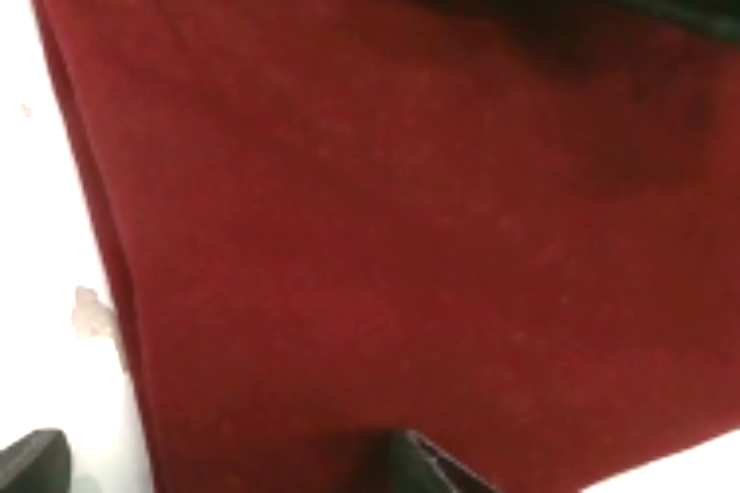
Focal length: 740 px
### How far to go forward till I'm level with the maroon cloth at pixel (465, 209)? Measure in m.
0.059 m

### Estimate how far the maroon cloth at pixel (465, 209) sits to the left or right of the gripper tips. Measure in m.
right 0.056 m

